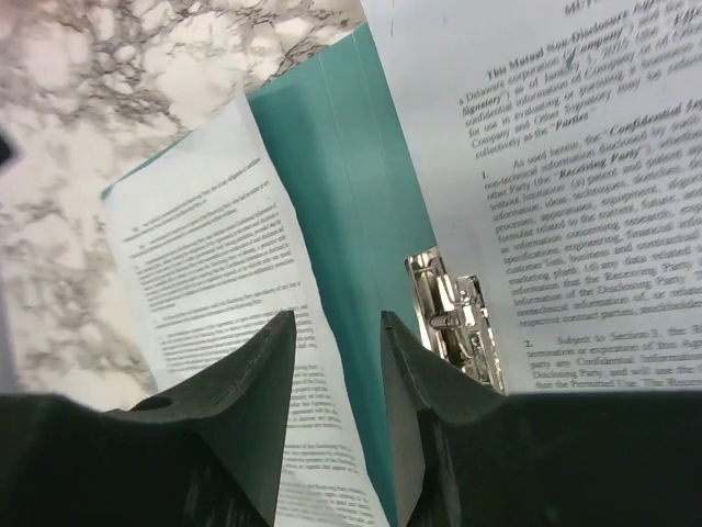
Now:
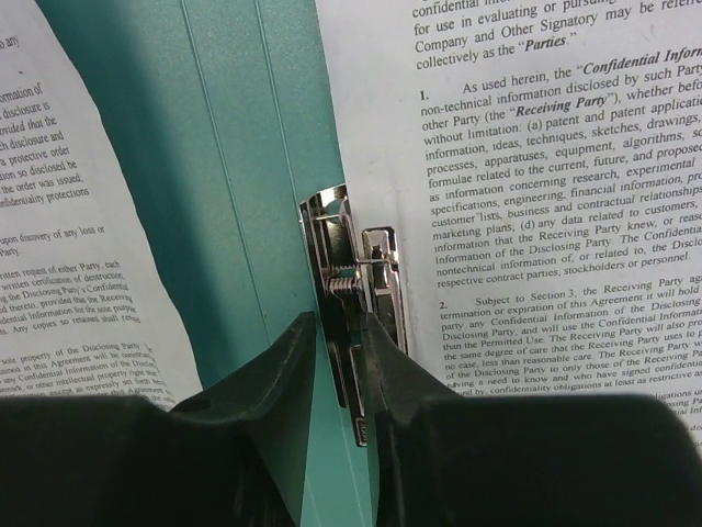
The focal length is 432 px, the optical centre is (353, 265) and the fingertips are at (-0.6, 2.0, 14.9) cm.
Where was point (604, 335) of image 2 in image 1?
out of view
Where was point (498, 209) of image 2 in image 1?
[561, 255]
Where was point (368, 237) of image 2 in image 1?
[457, 284]
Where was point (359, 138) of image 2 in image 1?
[442, 211]
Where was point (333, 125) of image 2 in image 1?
[424, 204]
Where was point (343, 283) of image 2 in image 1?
[441, 321]
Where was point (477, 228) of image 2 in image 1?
[546, 273]
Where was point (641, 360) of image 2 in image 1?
out of view
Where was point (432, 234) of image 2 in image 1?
[508, 280]
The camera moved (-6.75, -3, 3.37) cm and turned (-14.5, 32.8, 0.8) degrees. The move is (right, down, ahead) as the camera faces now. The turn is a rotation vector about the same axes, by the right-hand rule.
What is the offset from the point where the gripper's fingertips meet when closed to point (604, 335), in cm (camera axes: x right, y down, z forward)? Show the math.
Same point in image 1: out of view, so can't triangulate
Depth ~ 15.4 cm
Right of the camera ~ 9.1 cm
Down from the camera ~ 2.5 cm
From the fingertips = (right, down, depth) - fingertips = (9.1, 2.5, 15.4) - (-0.6, 2.0, 14.9) = (9.7, 0.5, 0.5) cm
Between the fingers? no
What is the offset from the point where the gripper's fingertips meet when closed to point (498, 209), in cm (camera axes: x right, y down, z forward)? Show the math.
Same point in image 1: (561, 255)
Lens distortion: small
Corrected for the turn = (561, 255) rotated by (14.5, -32.8, -0.8) degrees = (300, 145)
Shift in x = 300 - 498 = -198 px
Pixels from centre = 300 - 353 = -53 px
Depth = (focal length * move right - pixels from centre * move ahead) / shift = (432 * (-6.75) - (-53) * 3.37) / (-198) = (-2916 - (-178.61)) / (-198) = -2737.39 / (-198) = 13.8 cm
Right of the camera = (x - centre x) * depth / focal length = (498 - 353) * 13.8 / 432 = 4.6 cm
Down from the camera = (y - centre y) * depth / focal length = (209 - 265) * 13.8 / 432 = -1.8 cm
From the fingertips = (right, down, depth) - fingertips = (4.6, -1.8, 13.8) - (-0.6, 2.0, 14.9) = (5.2, -3.8, -1.1) cm
Between the fingers? no
